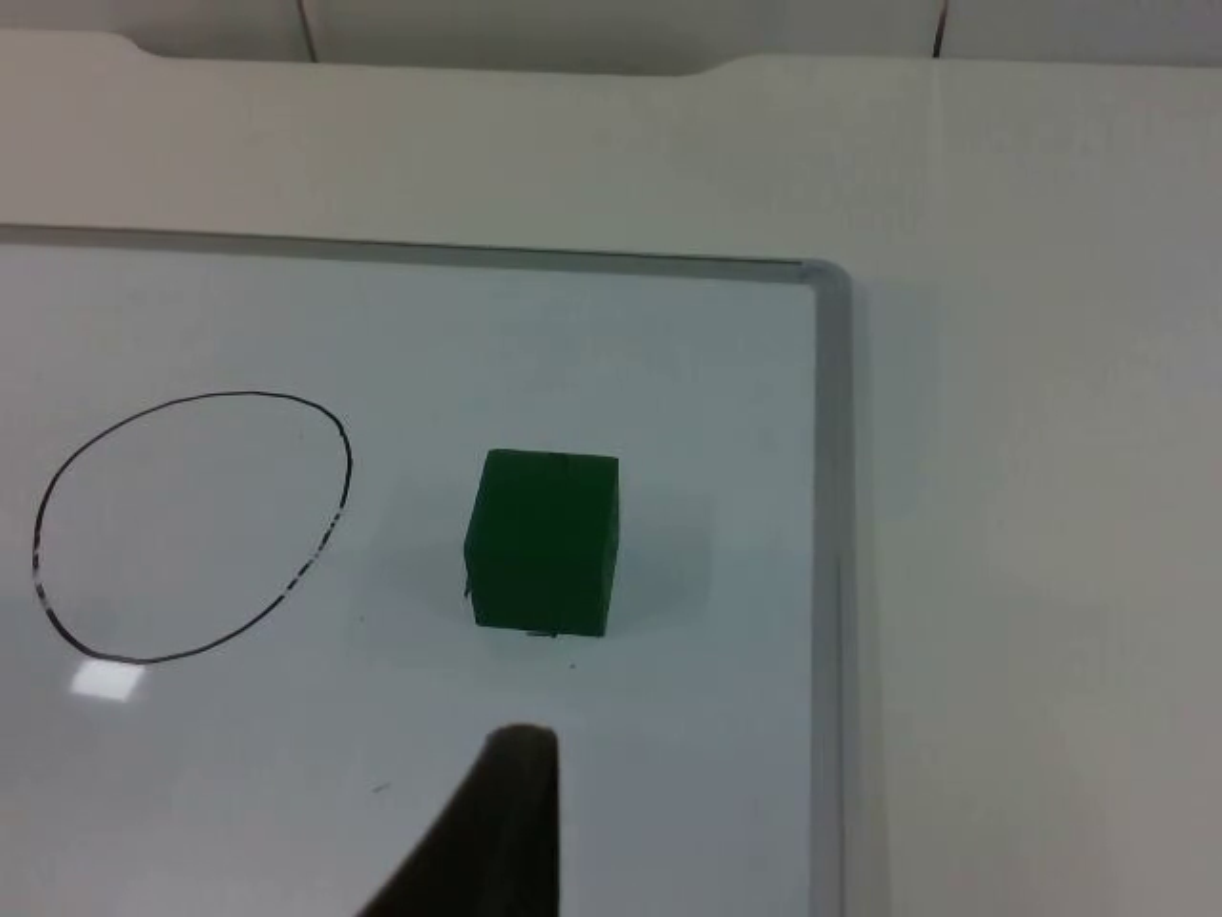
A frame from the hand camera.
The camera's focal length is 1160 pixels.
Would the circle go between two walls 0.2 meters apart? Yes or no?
Yes.
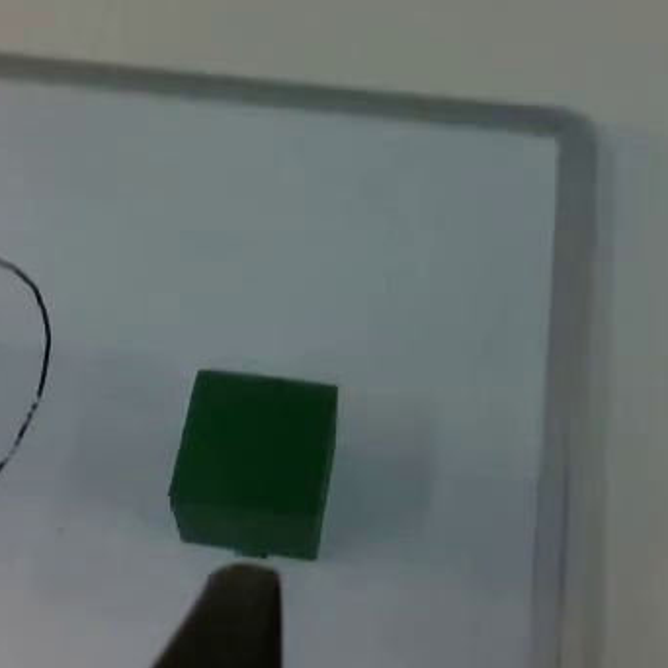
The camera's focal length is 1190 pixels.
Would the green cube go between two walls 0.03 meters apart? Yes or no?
No.
